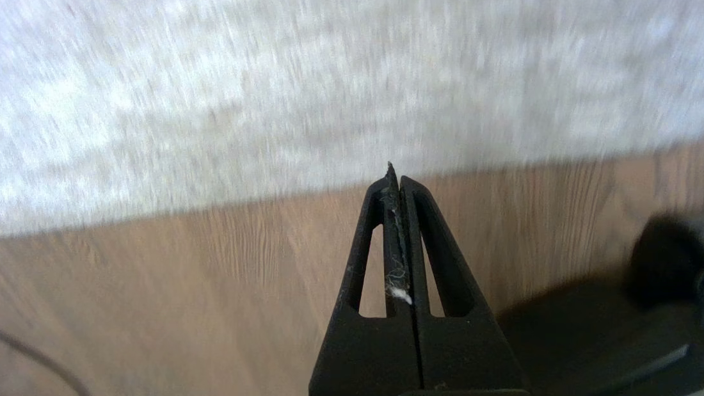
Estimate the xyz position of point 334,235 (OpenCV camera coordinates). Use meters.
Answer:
(-0.023, 0.049, 0.536)

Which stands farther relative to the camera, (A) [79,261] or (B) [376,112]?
(A) [79,261]

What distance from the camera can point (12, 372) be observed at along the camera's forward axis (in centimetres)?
70.7

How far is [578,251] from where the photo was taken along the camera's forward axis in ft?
1.74

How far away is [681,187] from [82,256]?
779 millimetres

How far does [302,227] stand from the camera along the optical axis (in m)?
0.53

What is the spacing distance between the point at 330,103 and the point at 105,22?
0.23 meters

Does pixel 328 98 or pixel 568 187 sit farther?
pixel 568 187

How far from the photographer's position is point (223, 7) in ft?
1.33

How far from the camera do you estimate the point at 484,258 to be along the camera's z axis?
0.54 meters

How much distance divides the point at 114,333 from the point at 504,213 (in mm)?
616

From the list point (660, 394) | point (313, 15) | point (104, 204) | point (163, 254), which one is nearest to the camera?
point (660, 394)

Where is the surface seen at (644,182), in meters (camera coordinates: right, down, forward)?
(0.344, -0.019, 0.480)

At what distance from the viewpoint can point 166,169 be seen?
49.6 centimetres

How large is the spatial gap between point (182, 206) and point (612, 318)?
0.51 metres

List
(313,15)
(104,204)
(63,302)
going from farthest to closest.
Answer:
(63,302), (104,204), (313,15)

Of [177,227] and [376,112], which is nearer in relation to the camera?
[376,112]

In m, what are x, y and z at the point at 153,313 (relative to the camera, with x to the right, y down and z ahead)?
(-0.302, 0.176, 0.629)

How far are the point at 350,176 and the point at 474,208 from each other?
0.16m

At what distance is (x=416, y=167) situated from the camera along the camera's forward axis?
0.48 m

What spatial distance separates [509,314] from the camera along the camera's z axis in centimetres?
58.4

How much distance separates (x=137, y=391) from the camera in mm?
726

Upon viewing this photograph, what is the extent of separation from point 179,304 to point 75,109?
30.1 centimetres
